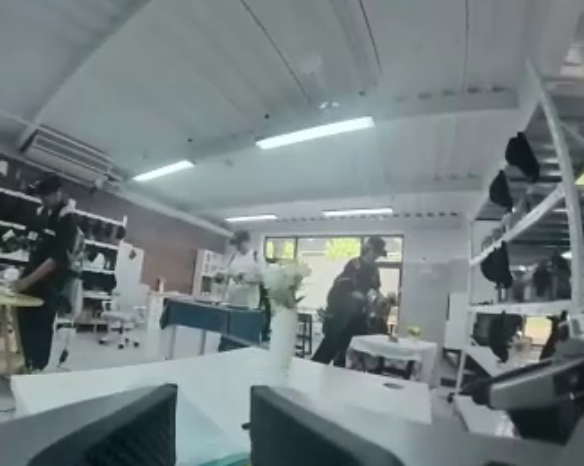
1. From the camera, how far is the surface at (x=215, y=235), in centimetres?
Approx. 518.4 centimetres
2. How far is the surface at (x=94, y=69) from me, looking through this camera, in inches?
Approx. 76.4 inches
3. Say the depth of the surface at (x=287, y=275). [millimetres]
Approx. 758 millimetres
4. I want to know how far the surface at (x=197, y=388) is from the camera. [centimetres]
Approx. 47.2 centimetres
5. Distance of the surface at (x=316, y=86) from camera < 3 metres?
Yes
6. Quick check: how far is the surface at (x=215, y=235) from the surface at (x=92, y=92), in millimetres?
Approx. 3421 millimetres
